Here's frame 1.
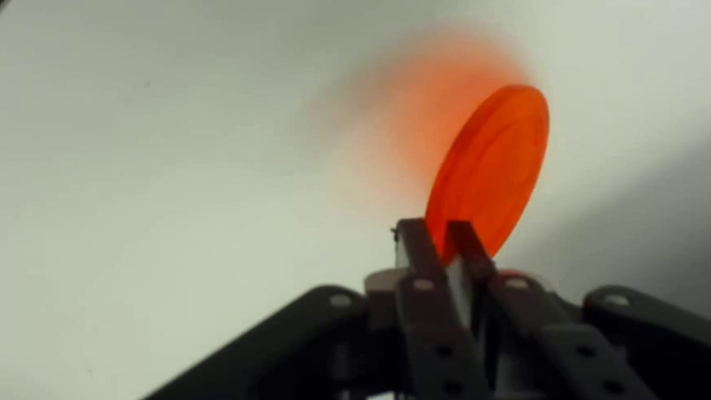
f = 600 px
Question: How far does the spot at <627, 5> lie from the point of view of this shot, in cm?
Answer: 19.0 cm.

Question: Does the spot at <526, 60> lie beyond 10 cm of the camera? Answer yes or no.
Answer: Yes.

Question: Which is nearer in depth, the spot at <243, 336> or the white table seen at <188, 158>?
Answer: The spot at <243, 336>.

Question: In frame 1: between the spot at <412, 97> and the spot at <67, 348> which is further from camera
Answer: The spot at <67, 348>.

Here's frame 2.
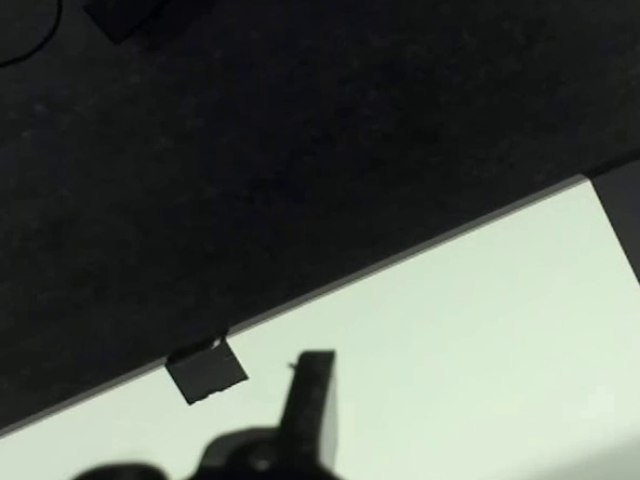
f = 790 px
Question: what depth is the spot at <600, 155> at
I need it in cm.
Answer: 134.0 cm.

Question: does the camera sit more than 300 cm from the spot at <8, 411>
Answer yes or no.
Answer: No.

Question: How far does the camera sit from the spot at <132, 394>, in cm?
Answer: 58.0 cm.

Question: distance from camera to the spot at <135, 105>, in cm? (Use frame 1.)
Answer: 19.4 cm.

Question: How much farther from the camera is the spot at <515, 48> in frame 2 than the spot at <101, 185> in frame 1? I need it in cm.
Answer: 109.7 cm.

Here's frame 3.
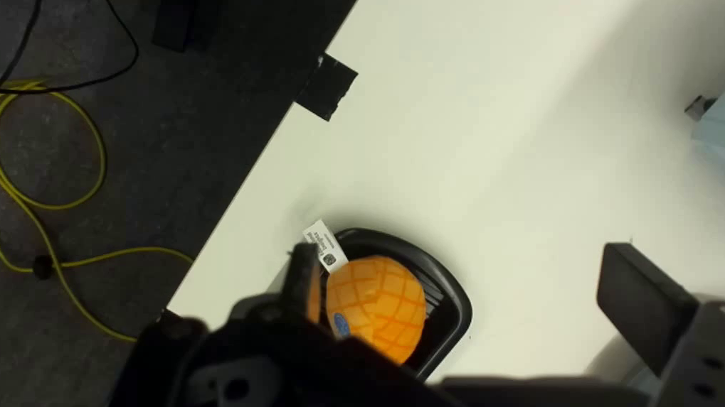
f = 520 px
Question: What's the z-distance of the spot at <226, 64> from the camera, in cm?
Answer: 124.0 cm.

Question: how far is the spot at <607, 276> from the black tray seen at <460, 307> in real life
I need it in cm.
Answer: 32.5 cm.

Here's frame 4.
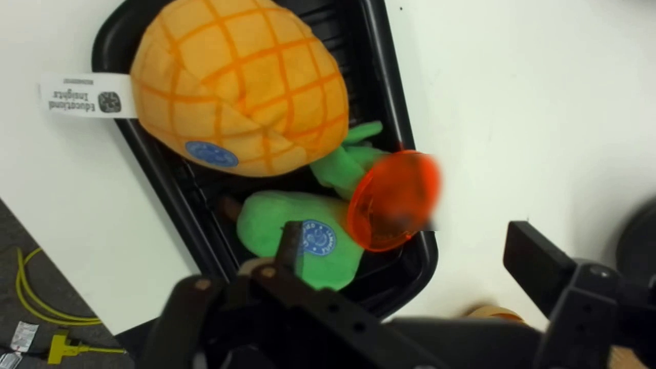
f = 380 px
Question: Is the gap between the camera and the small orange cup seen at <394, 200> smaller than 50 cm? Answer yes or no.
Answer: Yes.

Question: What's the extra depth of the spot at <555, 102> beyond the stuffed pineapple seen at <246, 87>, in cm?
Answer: 14.7 cm.

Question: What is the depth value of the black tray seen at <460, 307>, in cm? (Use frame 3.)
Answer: 47.3 cm.

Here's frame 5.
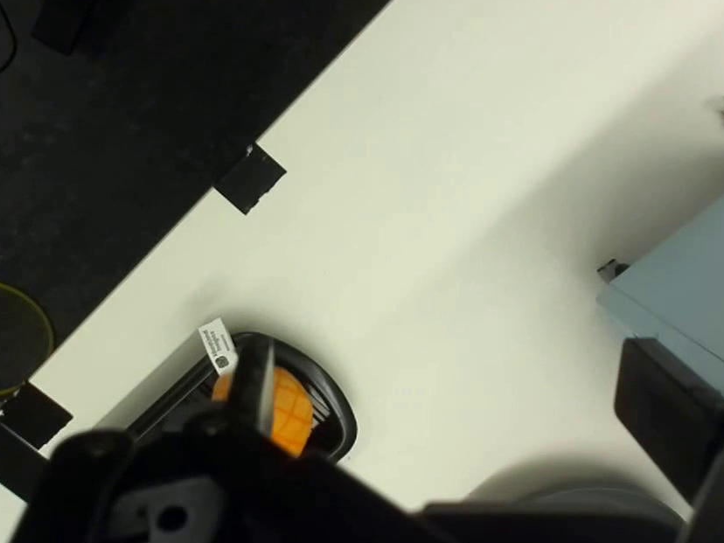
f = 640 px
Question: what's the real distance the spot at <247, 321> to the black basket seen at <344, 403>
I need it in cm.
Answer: 11.1 cm.

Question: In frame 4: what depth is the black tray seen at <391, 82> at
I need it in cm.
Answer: 20.8 cm.

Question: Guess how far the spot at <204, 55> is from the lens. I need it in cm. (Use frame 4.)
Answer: 13.4 cm.

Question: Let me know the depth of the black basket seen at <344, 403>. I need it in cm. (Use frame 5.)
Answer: 56.1 cm.

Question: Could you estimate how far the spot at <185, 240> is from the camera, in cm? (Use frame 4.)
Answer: 21.3 cm.

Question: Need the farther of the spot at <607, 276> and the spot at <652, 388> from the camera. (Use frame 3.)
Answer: The spot at <652, 388>.

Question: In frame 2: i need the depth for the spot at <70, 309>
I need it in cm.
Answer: 149.6 cm.

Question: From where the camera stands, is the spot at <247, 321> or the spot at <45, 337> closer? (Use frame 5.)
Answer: The spot at <247, 321>.

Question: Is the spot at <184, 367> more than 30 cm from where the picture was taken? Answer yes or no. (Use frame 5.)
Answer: Yes.

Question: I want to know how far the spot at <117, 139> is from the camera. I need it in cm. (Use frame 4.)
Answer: 21.5 cm.

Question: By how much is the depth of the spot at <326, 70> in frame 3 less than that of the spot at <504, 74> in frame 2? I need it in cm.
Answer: 88.0 cm.

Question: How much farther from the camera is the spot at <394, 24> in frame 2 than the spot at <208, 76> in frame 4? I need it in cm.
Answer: 118.0 cm.

